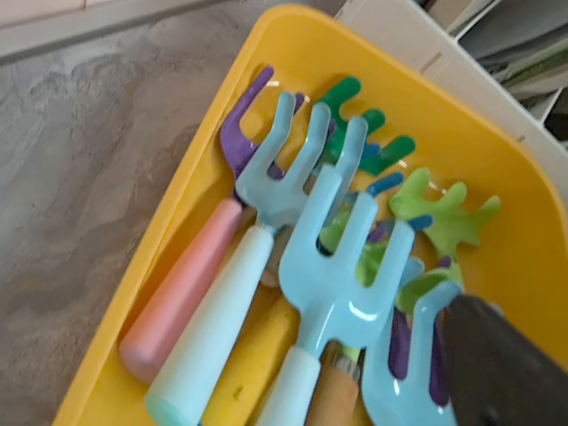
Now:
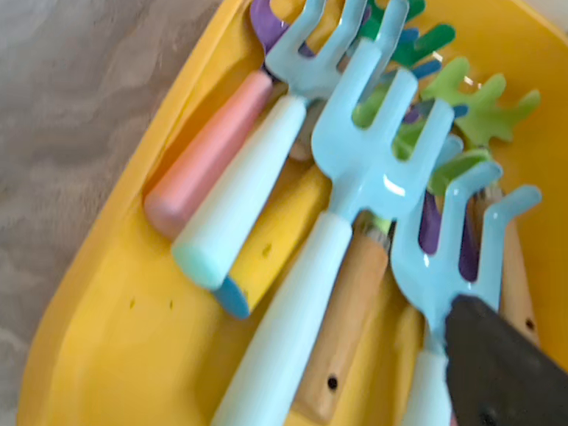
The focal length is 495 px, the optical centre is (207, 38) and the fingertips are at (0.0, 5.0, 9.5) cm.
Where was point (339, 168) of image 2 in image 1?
[306, 299]
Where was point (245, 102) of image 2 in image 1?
[216, 233]
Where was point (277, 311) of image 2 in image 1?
out of view
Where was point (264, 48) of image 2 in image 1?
[234, 171]
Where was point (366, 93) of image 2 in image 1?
[330, 216]
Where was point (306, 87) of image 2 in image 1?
[274, 212]
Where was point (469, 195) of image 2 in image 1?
[437, 311]
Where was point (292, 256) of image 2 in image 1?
[263, 396]
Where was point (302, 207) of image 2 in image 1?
[272, 342]
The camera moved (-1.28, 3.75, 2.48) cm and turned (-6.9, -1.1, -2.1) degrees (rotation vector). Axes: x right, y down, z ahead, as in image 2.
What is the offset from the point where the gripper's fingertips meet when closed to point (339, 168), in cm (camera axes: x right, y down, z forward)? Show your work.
Match in image 1: (306, 299)
Lens distortion: small, but non-square pixels can throw off triangulation
Depth by eye ≈ 25.1 cm
Right of the camera ≈ 6.7 cm
Down from the camera ≈ 6.1 cm
Offset = (right, down, depth) - fingertips = (6.7, 6.1, 25.1) - (0.0, 5.0, 9.5) = (6.7, 1.1, 15.6) cm
Between the fingers? no
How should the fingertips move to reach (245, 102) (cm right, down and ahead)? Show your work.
Match in image 1: (216, 233)
Lens distortion: small, but non-square pixels can throw off triangulation
Depth by eye ≈ 27.2 cm
Right of the camera ≈ 2.1 cm
Down from the camera ≈ 3.3 cm
Offset = (right, down, depth) - fingertips = (2.1, 3.3, 27.2) - (0.0, 5.0, 9.5) = (2.1, -1.7, 17.7) cm
Between the fingers? no
